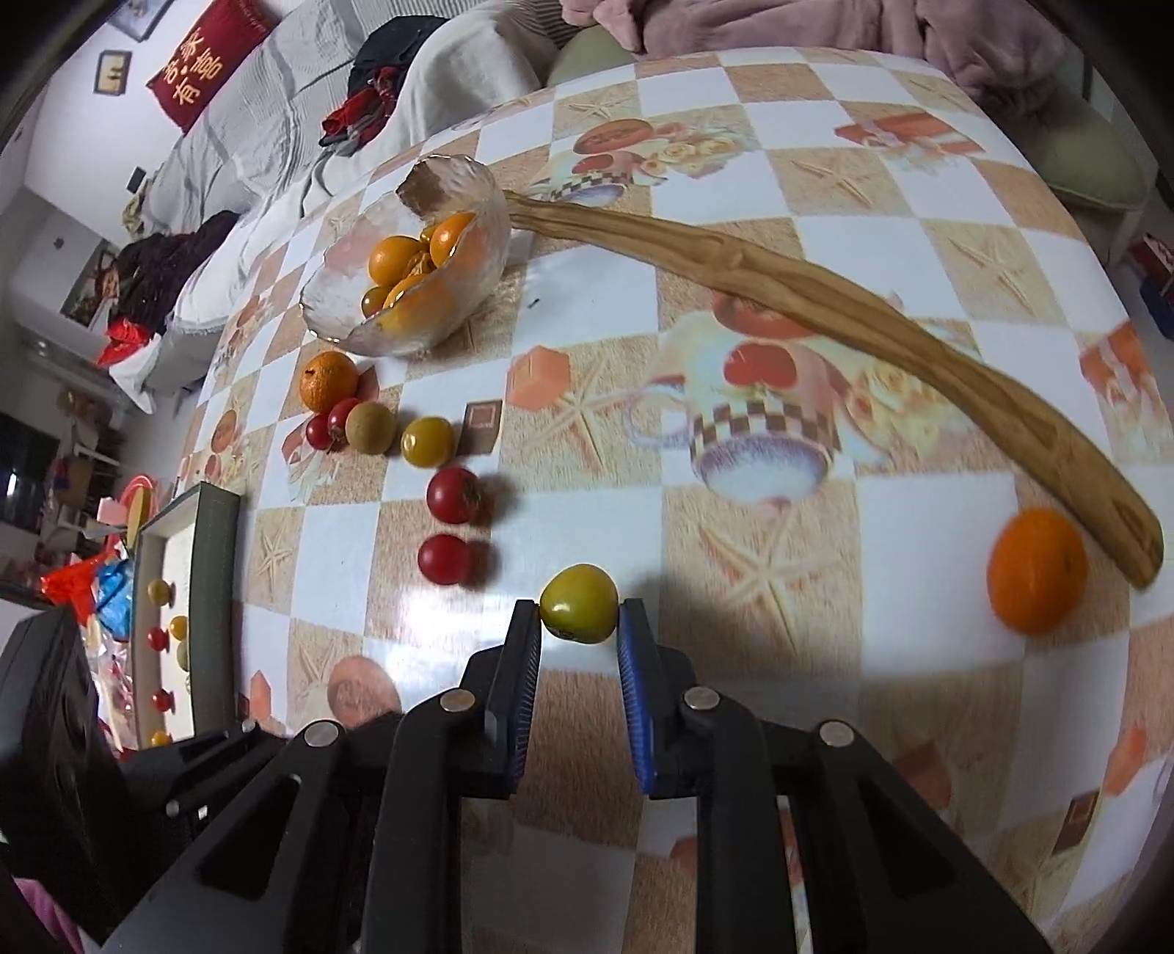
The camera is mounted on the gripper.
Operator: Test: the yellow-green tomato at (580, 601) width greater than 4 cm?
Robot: no
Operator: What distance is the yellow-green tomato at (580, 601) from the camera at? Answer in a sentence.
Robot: The distance from the camera to the yellow-green tomato at (580, 601) is 11.6 cm.
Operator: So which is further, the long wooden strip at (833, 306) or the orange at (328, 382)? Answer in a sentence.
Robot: Of the long wooden strip at (833, 306) and the orange at (328, 382), the one with the larger depth is the orange.
